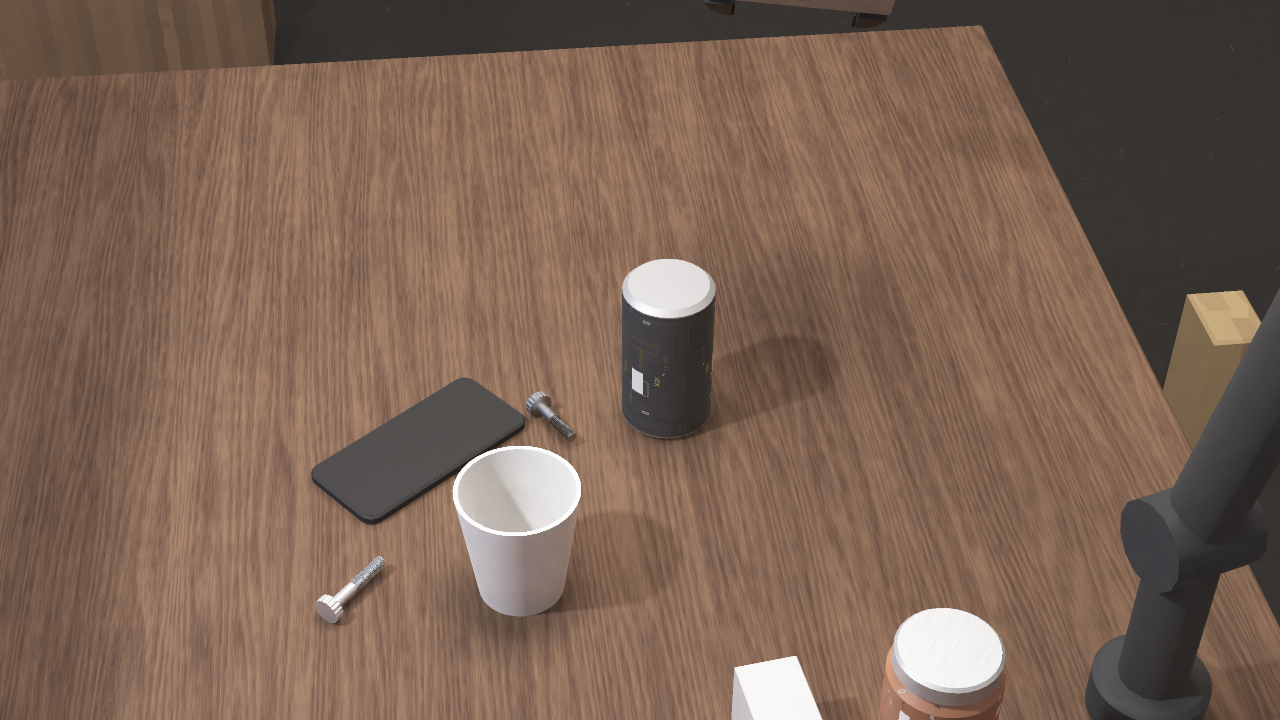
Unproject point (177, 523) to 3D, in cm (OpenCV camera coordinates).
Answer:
(-32.3, 11.4, 131.9)

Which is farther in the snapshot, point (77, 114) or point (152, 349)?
point (77, 114)

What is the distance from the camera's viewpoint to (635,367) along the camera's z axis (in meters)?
1.351

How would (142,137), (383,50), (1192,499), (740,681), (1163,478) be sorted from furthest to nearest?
(383,50) > (142,137) > (1163,478) > (740,681) > (1192,499)

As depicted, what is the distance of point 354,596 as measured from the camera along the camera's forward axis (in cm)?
126.8

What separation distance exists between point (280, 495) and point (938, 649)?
514 millimetres

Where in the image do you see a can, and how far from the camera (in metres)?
[667, 347], 1.326 metres

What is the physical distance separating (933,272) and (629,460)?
0.333 metres

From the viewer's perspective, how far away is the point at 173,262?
5.067 feet

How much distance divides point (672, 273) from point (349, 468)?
270 mm

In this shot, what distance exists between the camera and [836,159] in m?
1.663

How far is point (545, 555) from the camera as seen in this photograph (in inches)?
47.73

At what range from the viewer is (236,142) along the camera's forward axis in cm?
167.7

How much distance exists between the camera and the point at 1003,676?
3.490 ft

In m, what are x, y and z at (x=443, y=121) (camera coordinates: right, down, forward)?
(-0.177, -0.215, 1.705)

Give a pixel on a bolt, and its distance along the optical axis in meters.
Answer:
(334, 604), 1.240 meters

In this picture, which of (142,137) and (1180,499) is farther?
(142,137)

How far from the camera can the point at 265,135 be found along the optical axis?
1.686 metres

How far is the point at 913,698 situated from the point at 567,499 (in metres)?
0.296
